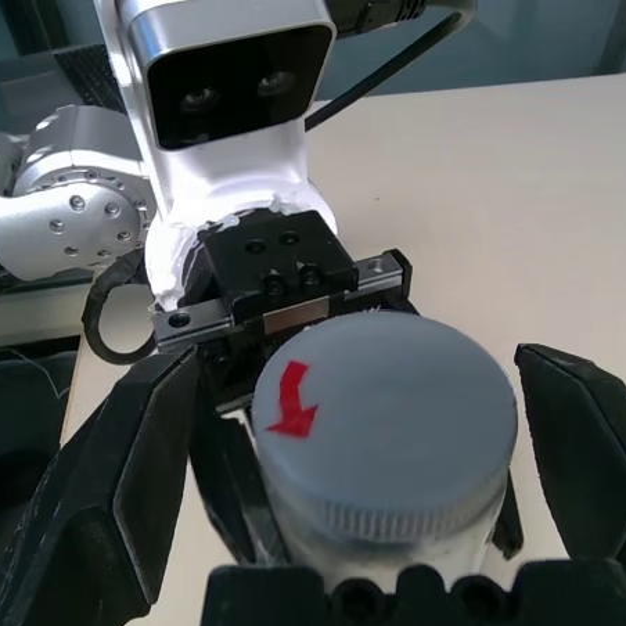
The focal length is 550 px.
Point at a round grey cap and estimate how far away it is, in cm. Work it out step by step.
Position in the image: (387, 416)
Edges: (254, 427), (515, 427)
Span in the image = 515 - 254 = 261 px
Actual span ≈ 5.3 cm
Distance = focal length · actual span / span in the image = 550 · 5.3 / 261 = 11.2 cm
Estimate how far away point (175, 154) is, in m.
0.166
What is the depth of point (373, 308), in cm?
18.0
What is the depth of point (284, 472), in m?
0.105
